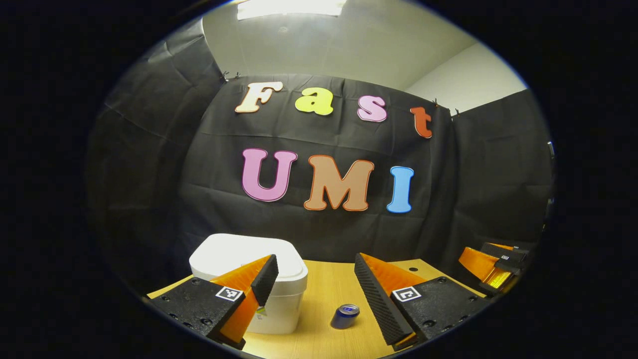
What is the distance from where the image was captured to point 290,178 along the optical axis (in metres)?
0.748

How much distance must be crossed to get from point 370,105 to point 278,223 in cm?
89.2

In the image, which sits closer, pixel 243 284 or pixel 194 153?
pixel 243 284

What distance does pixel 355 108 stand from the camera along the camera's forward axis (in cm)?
79.0

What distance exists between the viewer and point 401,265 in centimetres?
62.0

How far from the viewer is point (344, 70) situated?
1.502 meters

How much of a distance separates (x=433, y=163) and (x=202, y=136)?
4.529 feet

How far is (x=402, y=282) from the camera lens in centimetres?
7.4

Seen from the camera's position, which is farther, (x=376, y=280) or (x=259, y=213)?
(x=259, y=213)

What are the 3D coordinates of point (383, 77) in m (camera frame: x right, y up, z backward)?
(0.843, 1.536, -1.499)

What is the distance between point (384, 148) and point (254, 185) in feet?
2.307

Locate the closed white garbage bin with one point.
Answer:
(239, 259)

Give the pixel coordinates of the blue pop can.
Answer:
(345, 316)

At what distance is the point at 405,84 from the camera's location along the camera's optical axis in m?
1.489

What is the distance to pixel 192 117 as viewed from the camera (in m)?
0.623

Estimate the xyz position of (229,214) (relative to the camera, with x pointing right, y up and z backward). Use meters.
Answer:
(-0.477, -0.203, -0.733)

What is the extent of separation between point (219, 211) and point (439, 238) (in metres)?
1.234

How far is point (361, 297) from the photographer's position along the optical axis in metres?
0.399

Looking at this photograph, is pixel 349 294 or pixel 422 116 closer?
pixel 349 294

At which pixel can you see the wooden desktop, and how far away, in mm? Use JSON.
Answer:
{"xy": [324, 289], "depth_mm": 459}
